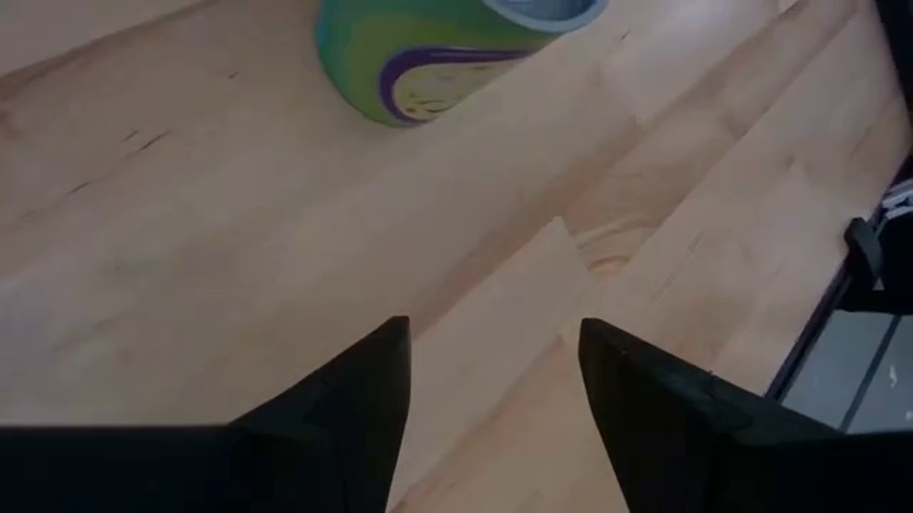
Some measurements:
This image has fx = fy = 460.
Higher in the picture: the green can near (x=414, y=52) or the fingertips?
The green can near (x=414, y=52) is higher in the picture.
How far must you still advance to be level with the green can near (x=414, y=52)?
Around 44 millimeters to go.
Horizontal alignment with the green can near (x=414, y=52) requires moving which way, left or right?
I'm going with left.
